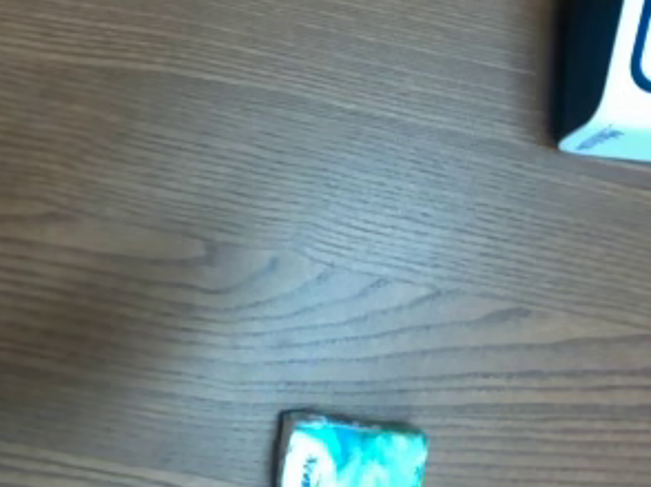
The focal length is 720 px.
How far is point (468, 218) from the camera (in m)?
0.407
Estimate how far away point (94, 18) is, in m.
0.396
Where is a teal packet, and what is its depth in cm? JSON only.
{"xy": [353, 463], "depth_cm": 36.3}
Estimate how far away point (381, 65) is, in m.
0.410
